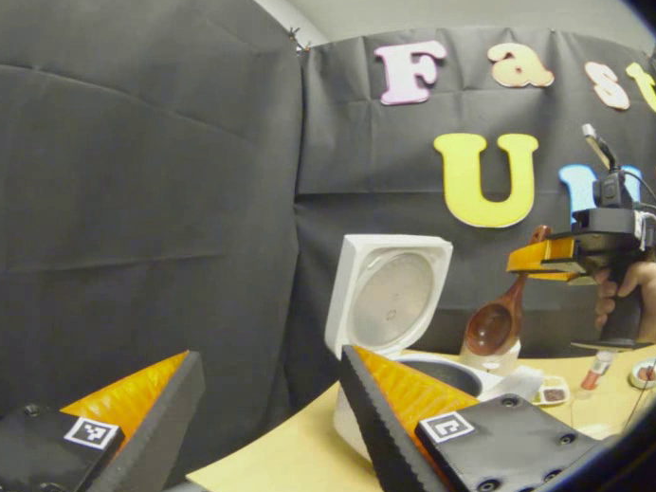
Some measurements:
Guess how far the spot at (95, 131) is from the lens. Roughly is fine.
~0.42 m
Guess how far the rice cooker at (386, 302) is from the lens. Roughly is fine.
~0.53 m
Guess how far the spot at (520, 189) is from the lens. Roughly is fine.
~0.81 m
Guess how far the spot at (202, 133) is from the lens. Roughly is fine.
~0.70 m
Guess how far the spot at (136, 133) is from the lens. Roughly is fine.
~0.52 m
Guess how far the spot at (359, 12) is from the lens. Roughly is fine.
~2.14 m
